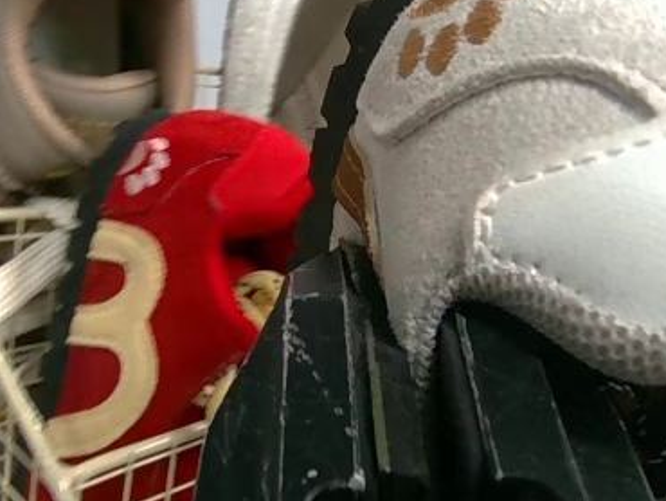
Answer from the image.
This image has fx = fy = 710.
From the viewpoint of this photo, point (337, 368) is 6.2 centimeters away.
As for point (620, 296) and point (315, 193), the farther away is point (315, 193).
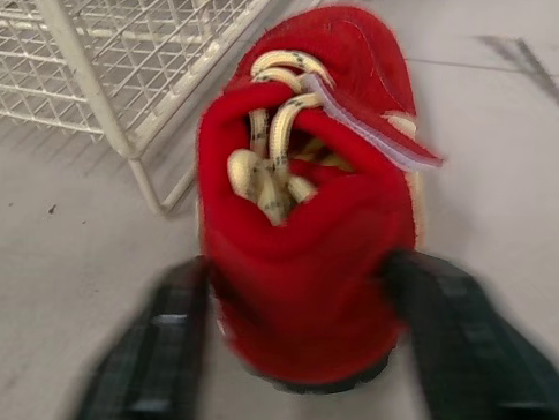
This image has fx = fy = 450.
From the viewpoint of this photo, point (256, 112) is 12.2 centimeters away.
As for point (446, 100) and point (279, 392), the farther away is point (446, 100).
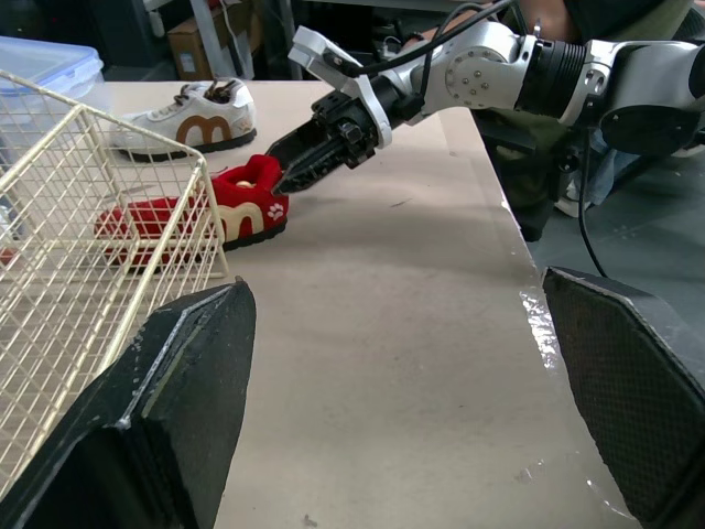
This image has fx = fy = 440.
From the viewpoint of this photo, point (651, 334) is 6.6 centimeters away.
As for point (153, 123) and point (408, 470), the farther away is point (153, 123).
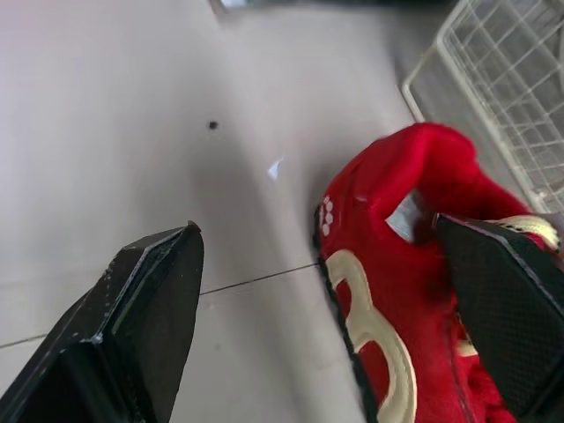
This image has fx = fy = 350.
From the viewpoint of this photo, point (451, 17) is 22.8 centimeters away.
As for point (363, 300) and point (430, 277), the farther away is point (363, 300).
